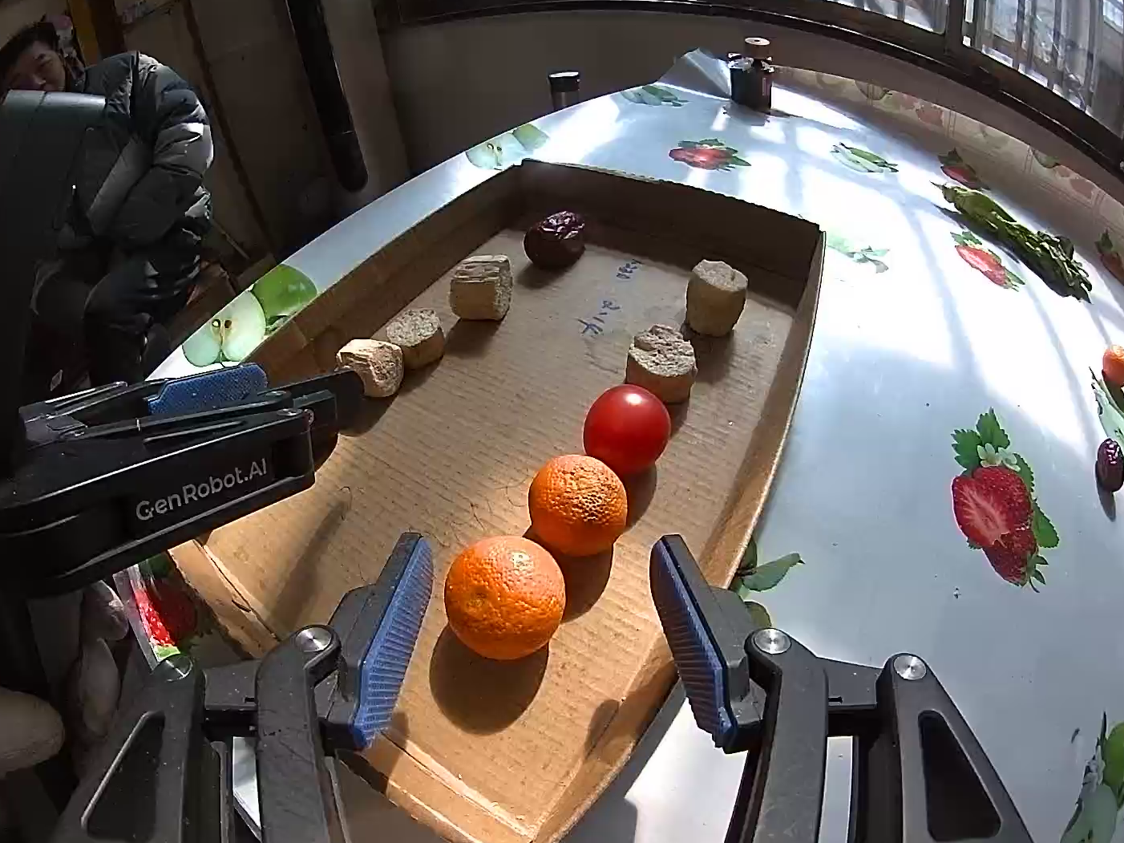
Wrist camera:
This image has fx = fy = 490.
I'd like to know the width of the small orange at (x=575, y=492). Answer in cm. A rough figure will do. Tell me briefly.

The true width of the small orange at (x=575, y=492) is 3cm.

Does the smaller dark fruit at (x=556, y=239) measure less than 1.6cm from side to side? Answer yes or no.

no

Which is farther out, the whole pale chunk at (x=717, y=289) or the small orange at (x=575, y=492)? Use a full sentence.

Measured from the camera, the farther of the whole pale chunk at (x=717, y=289) and the small orange at (x=575, y=492) is the whole pale chunk.

What is the distance between the camera and the smaller dark fruit at (x=556, y=239)? Answer in cm. A rough figure will do. Use a full sentence.

The smaller dark fruit at (x=556, y=239) has a depth from the camera of 25cm.

Distance between the small orange at (x=575, y=492) and the whole pale chunk at (x=717, y=289) please
Answer in cm. A rough figure will do. Use a full sentence.

A straight line from the small orange at (x=575, y=492) to the whole pale chunk at (x=717, y=289) would be 11cm long.

